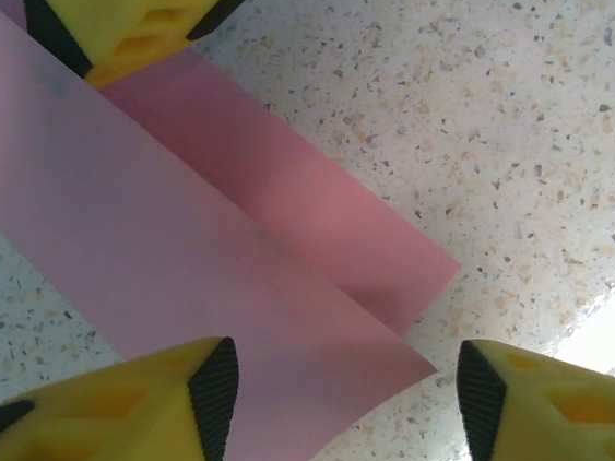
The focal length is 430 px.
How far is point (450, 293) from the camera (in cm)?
13.0
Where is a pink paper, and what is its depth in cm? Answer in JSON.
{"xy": [162, 263], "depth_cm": 14.6}
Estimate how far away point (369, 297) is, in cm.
13.4
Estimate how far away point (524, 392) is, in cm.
6.7
